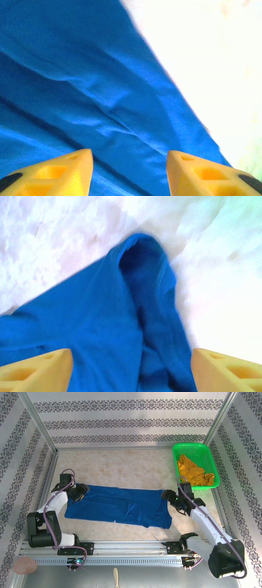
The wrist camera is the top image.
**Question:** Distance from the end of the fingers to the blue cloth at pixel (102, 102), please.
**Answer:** 6.6 cm

